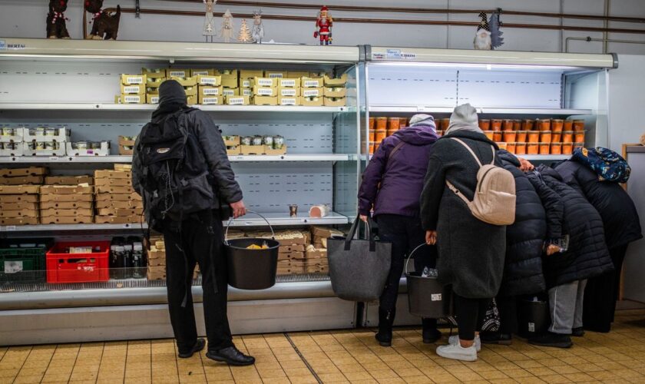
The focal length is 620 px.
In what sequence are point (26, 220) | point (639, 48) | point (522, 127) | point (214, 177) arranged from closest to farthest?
point (214, 177) → point (26, 220) → point (522, 127) → point (639, 48)

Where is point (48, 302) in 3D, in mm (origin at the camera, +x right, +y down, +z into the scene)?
(-1913, 775, 4324)

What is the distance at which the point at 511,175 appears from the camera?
380 centimetres

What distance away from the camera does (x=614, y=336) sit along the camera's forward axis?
4.75m

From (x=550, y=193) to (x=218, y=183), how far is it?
231 cm

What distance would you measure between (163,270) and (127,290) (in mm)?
323

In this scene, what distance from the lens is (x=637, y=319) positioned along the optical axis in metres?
5.26

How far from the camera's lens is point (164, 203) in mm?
3779

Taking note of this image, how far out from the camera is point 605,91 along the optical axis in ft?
17.6

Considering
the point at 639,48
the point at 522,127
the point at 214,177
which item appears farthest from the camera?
the point at 639,48

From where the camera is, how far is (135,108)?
15.4 ft

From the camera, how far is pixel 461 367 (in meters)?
4.02

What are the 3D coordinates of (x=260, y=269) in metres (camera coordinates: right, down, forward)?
(-0.40, 0.50, 3.97)

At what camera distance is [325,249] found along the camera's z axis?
4.96 metres

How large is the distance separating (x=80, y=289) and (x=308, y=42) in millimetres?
2889

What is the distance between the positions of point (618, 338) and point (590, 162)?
1354 mm

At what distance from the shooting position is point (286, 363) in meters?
4.02

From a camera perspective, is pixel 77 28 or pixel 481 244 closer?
pixel 481 244

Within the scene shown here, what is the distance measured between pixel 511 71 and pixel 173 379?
4.10 m

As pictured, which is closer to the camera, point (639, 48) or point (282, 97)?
point (282, 97)

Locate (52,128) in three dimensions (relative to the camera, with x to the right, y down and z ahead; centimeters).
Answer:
(-207, -49, 475)

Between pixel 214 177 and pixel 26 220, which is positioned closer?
pixel 214 177

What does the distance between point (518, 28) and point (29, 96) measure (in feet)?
15.0
